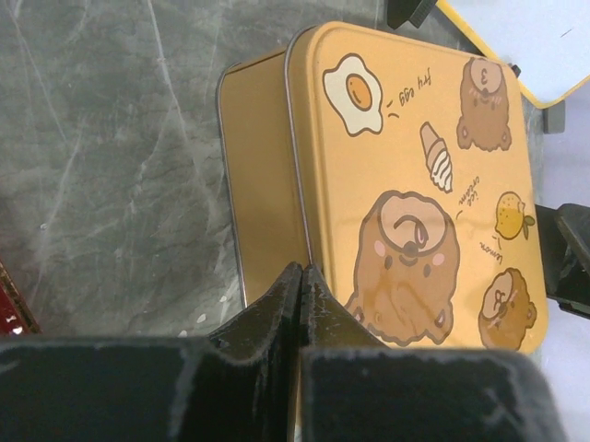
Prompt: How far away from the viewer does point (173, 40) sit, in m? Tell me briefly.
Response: Point (173, 40) appears at a camera distance of 0.168 meters.

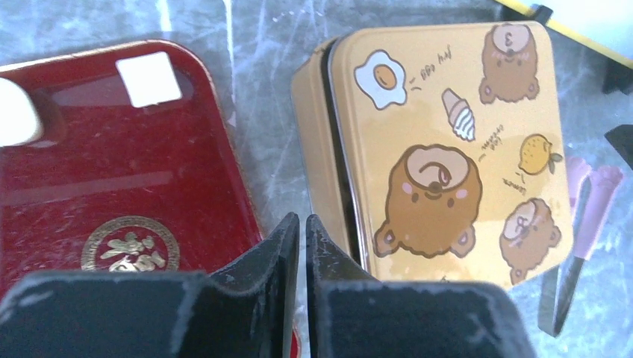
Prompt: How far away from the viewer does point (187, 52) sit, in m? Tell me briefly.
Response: Point (187, 52) appears at a camera distance of 0.188 meters.

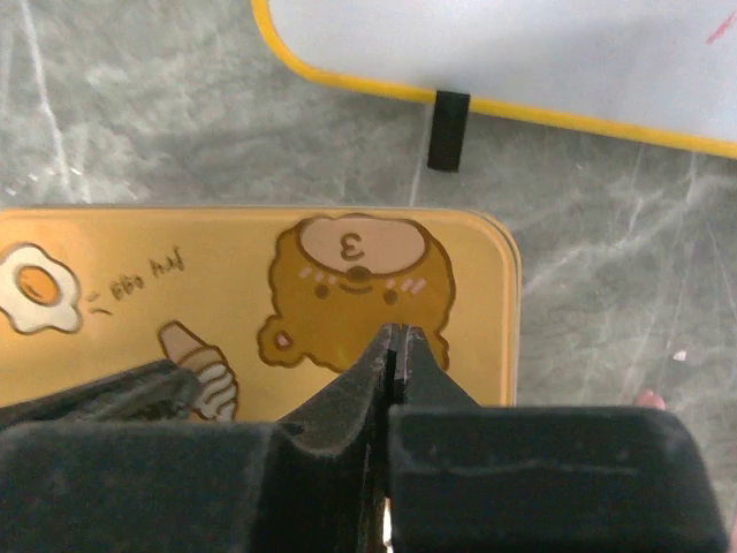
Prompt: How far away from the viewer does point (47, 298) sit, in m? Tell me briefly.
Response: Point (47, 298) appears at a camera distance of 0.176 meters.

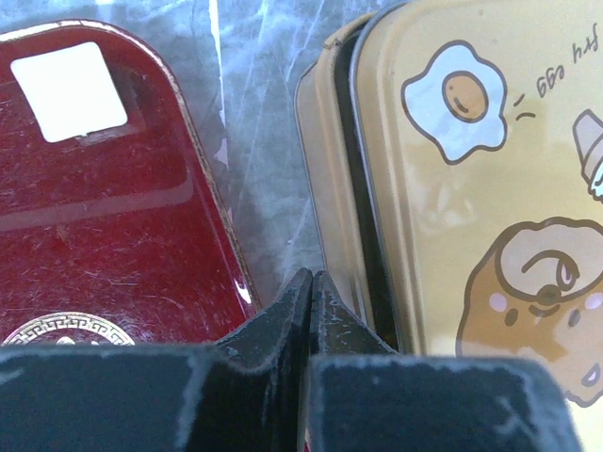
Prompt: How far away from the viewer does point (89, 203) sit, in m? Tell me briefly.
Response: Point (89, 203) appears at a camera distance of 0.162 meters.

